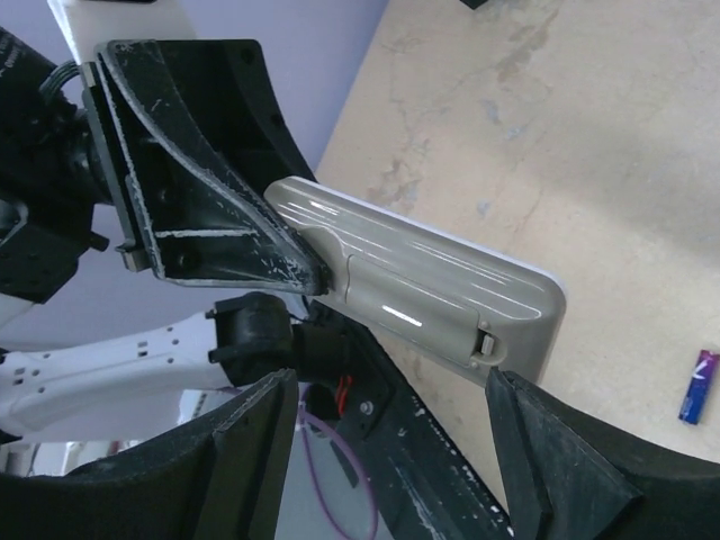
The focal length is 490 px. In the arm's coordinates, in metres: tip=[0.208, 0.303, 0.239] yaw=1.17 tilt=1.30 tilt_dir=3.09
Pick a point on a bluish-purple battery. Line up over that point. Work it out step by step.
Bluish-purple battery: pixel (710, 359)
Spot straight below the gripper: (468, 371)
Offset right in the image ≈ 0.015 m
Offset up in the image ≈ 0.019 m
Image right, in the arm's axes = (cos(yaw), sin(yaw)) = (cos(1.17), sin(1.17)) = (0.390, 0.921)
Image up, in the arm's axes = (-sin(yaw), cos(yaw)) = (-0.921, 0.390)
Move = offset right × image right + offset up × image up = 0.015 × (0.390, 0.921) + 0.019 × (-0.921, 0.390) = (-0.012, 0.021) m
Target = tip + move = (0.208, 0.303) + (-0.012, 0.021) = (0.196, 0.324) m
Distance to move = √((-0.012)² + 0.021²) = 0.024 m
Lined up to begin with (within 0.02 m)? 0.024 ≥ 0.02, so no
